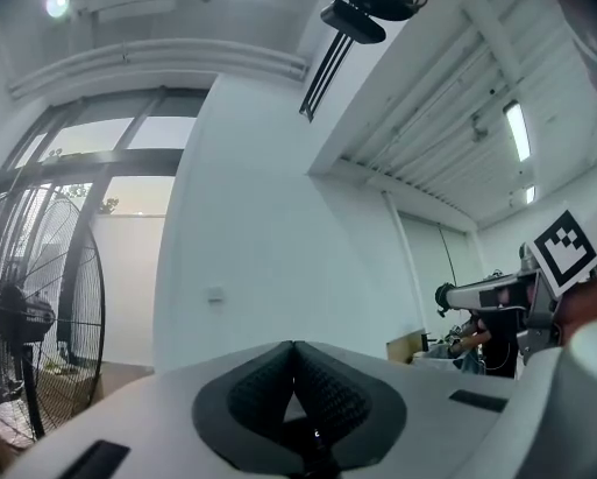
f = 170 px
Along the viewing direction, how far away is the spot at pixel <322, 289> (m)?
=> 1.370 metres.
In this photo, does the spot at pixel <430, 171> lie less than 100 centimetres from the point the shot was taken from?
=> No.
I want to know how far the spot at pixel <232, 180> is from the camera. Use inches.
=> 58.6 inches.
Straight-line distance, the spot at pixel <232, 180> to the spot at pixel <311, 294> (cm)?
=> 119.4 centimetres.
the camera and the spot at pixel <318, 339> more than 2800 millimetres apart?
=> No.
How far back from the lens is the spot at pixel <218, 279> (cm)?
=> 110.4 centimetres.
